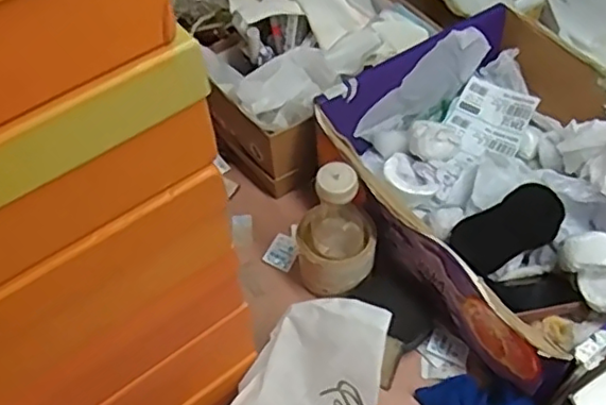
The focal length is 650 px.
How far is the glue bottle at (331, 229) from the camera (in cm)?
70.8
